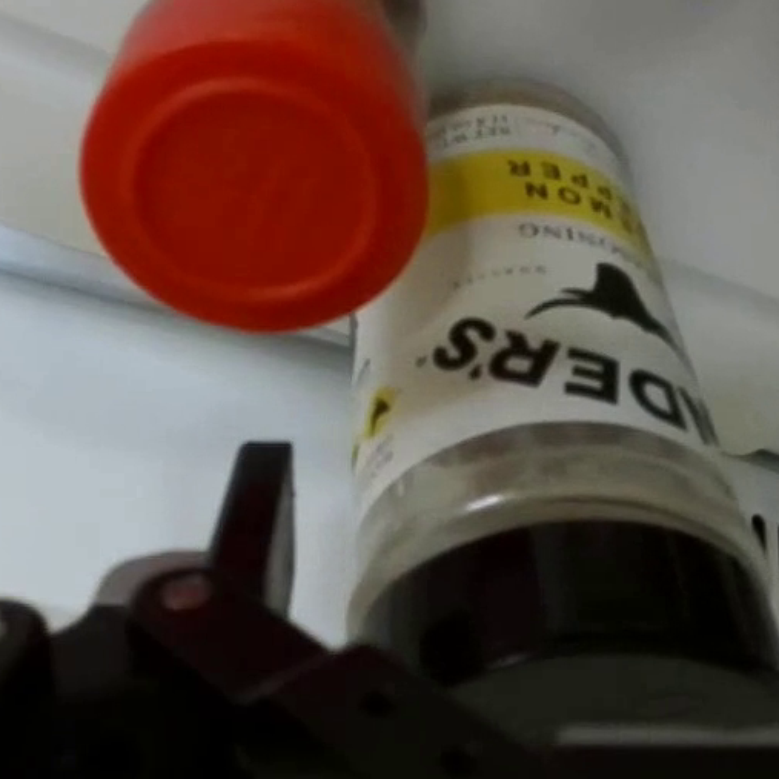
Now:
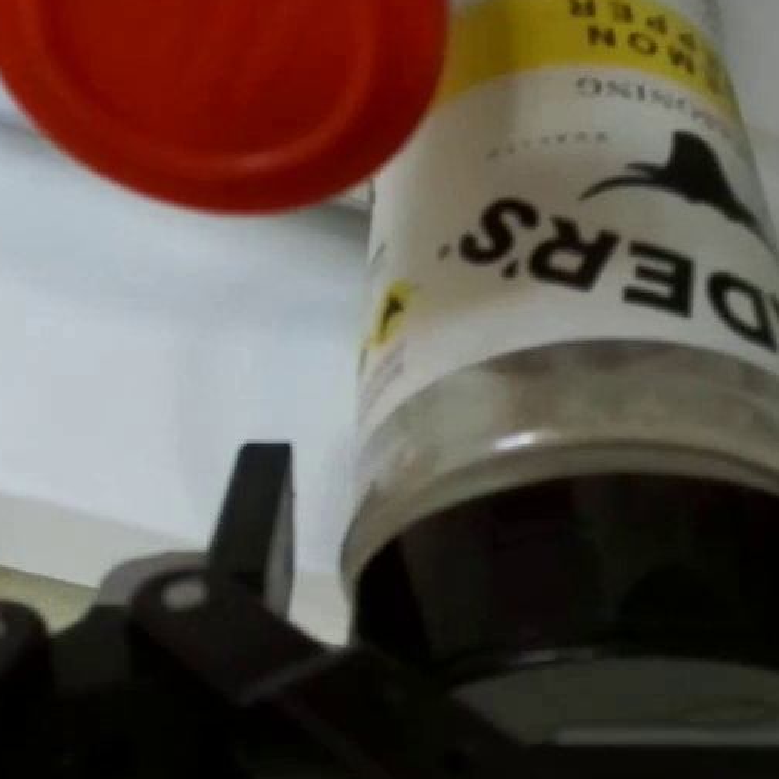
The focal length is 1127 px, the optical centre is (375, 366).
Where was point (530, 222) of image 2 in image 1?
[488, 335]
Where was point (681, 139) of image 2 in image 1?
[603, 269]
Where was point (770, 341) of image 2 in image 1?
[681, 422]
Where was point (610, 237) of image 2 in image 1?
[552, 345]
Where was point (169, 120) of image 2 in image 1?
[222, 263]
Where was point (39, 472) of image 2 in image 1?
[52, 580]
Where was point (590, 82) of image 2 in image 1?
[529, 226]
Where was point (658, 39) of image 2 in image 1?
[581, 191]
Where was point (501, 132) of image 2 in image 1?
[461, 268]
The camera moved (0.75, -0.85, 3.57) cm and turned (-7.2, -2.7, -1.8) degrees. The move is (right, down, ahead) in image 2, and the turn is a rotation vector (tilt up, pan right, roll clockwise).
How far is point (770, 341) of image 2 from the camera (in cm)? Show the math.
In image 1: (681, 422)
Lens distortion: small
With the camera's turn undone = (681, 422) rotated by (7.2, 2.7, 1.8) degrees = (740, 291)
Disparity in y = 291 - 341 = -50 px
Pixels from centre = 291 - 366 = -75 px
Depth = (focal length * move down - pixels from centre * move ahead) / disparity = (1127 * (-0.85) - (-75) * 3.57) / (-50) = (-957.95 - (-267.75)) / (-50) = -690.2 / (-50) = 13.8 cm
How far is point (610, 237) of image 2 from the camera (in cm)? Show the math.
In image 1: (552, 345)
Lens distortion: small
With the camera's turn undone = (552, 345) rotated by (7.2, 2.7, 1.8) degrees = (612, 208)
Disparity in y = 208 - 237 = -29 px
Pixels from centre = 208 - 366 = -158 px
Depth = (focal length * move down - pixels from centre * move ahead) / disparity = (1127 * (-0.85) - (-158) * 3.57) / (-29) = (-957.95 - (-564.06)) / (-29) = -393.89 / (-29) = 13.6 cm
